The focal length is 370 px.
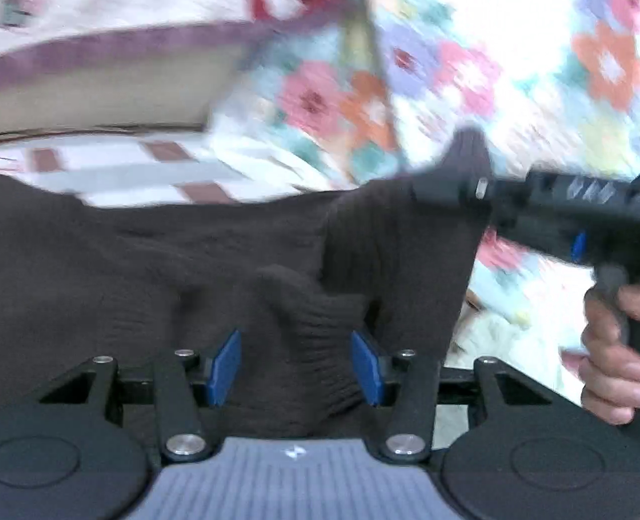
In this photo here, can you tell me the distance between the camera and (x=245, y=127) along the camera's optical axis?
61.8 centimetres

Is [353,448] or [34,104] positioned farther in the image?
[34,104]

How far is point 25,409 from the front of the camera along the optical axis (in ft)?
0.185

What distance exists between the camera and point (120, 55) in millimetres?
390

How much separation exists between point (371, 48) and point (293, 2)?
0.186 meters

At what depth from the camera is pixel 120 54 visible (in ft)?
1.277

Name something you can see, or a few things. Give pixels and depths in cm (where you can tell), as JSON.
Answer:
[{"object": "dark brown knitted sweater", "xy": [88, 269]}, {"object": "checked bedcover", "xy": [129, 168], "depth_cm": 43.1}]

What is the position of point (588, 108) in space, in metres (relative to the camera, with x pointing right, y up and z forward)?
(0.469, 0.254, 0.486)

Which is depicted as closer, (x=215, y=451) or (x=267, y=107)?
(x=215, y=451)

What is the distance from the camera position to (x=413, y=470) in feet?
0.181

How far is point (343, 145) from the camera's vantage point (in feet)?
2.237

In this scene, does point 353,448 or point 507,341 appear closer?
point 353,448

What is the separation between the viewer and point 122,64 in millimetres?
409

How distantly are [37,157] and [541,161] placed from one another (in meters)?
0.761

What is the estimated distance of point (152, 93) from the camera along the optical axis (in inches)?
19.10

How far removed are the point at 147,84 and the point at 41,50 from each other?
0.179 meters

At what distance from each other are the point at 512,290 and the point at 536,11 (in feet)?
1.662

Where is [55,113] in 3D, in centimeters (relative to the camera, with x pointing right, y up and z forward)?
(-35.4, 19.9, 38.8)
